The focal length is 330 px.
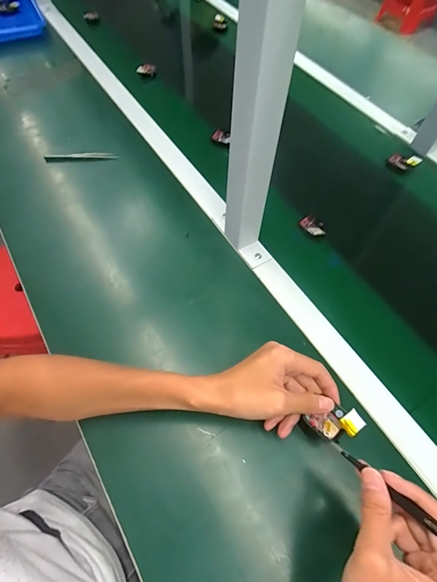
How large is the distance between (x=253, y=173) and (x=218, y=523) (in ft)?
1.282

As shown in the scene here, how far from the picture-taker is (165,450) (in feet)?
1.248

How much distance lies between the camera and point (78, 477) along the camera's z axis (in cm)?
53.9

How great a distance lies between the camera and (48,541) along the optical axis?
0.380 meters

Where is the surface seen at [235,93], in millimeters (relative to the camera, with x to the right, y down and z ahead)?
(17, -202, 341)

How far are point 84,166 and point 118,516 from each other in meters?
0.556

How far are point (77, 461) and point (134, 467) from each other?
0.831ft

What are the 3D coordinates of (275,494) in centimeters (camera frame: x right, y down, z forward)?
(6.2, 22.1, 36.2)

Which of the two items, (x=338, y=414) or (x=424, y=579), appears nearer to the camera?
(x=424, y=579)

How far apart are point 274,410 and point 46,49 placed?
3.109ft

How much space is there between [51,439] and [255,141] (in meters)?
1.248

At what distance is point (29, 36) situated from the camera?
798 mm

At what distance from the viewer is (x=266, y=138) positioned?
37.0 centimetres

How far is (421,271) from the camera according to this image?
86.0cm

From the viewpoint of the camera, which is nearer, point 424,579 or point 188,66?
point 424,579

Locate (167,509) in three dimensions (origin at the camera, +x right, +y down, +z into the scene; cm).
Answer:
(-5.5, 23.3, 35.6)

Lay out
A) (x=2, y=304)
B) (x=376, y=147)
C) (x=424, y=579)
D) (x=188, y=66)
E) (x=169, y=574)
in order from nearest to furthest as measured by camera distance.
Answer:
1. (x=424, y=579)
2. (x=169, y=574)
3. (x=376, y=147)
4. (x=2, y=304)
5. (x=188, y=66)

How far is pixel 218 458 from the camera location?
37.8 cm

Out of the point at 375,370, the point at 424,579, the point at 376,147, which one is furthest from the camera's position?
the point at 376,147

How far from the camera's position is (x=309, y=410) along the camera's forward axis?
34.8 centimetres

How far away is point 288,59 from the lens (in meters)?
0.304

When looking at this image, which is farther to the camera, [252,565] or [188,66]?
[188,66]

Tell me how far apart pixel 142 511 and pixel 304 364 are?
23.1 centimetres
